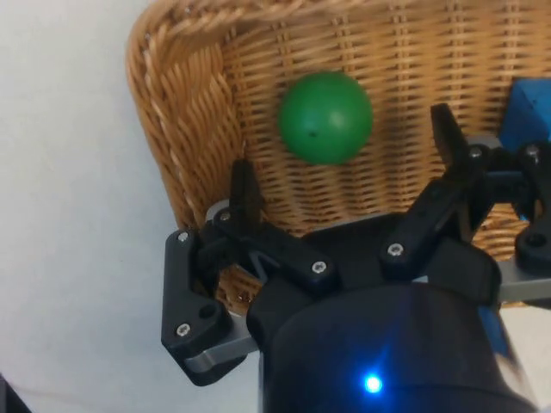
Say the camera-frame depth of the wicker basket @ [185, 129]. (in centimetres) 23.7 centimetres.
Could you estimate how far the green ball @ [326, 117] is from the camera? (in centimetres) The camera is 24.2 centimetres from the green ball @ [326, 117].
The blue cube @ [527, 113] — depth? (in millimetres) The depth is 243 millimetres.
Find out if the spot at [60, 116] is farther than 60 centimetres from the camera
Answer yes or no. No
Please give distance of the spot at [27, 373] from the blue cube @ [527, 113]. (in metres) Somewhere around 0.437 metres.
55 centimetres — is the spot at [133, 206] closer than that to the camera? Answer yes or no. Yes
